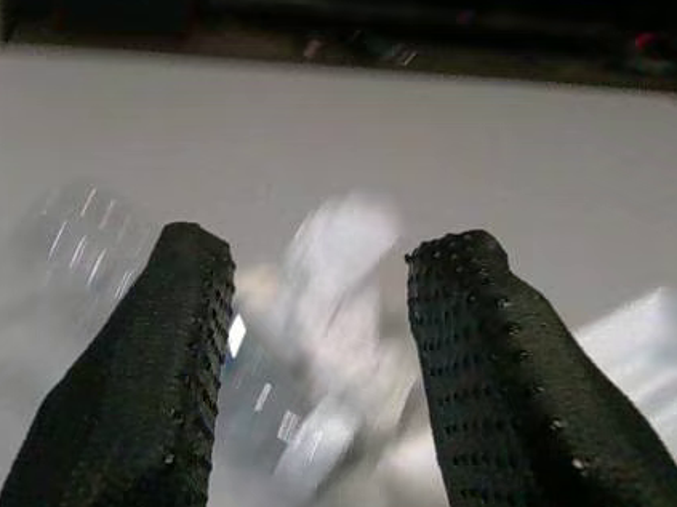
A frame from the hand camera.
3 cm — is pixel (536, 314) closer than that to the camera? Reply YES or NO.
NO
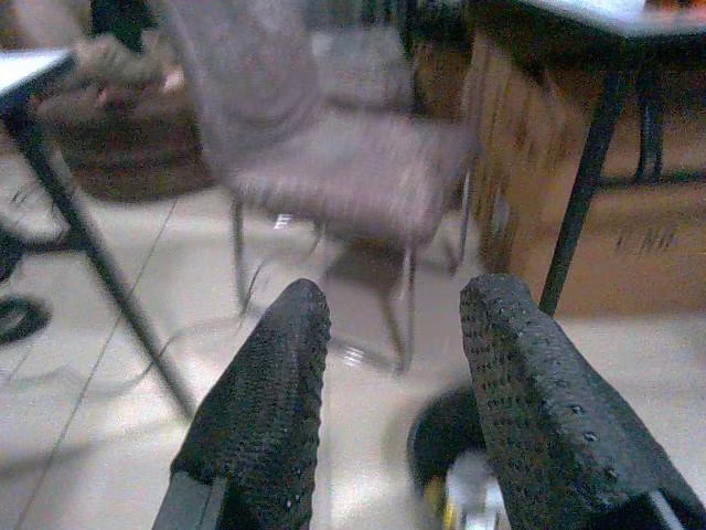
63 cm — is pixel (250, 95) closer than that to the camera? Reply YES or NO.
NO
